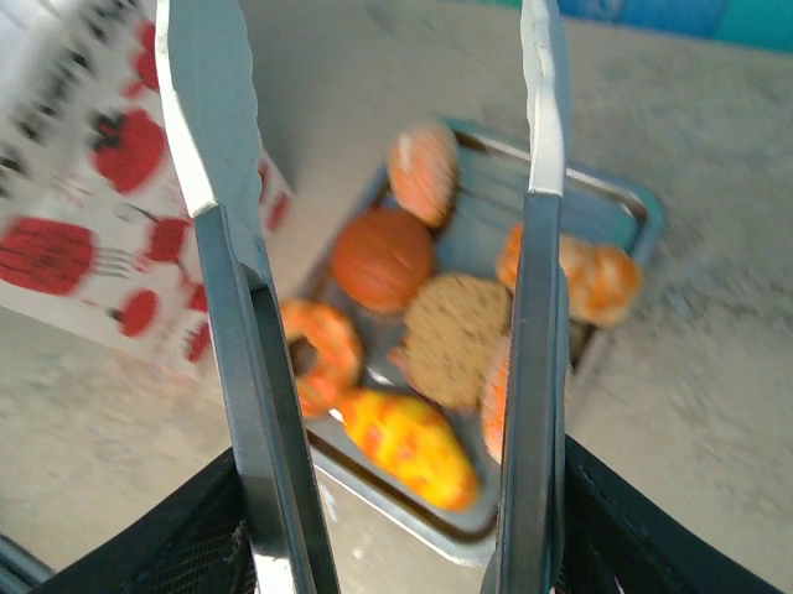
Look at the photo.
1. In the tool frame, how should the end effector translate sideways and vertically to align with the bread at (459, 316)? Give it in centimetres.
4.6 to the right, 12.9 down
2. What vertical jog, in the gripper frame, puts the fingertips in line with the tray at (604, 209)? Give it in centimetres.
6.3 down
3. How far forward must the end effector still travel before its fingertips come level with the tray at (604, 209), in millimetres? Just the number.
359
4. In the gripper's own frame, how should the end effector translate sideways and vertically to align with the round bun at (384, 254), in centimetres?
1.6 to the left, 8.7 down
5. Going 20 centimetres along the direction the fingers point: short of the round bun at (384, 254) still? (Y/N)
Y
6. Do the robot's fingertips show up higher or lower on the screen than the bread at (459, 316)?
lower
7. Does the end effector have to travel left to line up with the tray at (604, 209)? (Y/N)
N
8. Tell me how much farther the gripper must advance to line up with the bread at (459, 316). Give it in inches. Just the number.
11.0
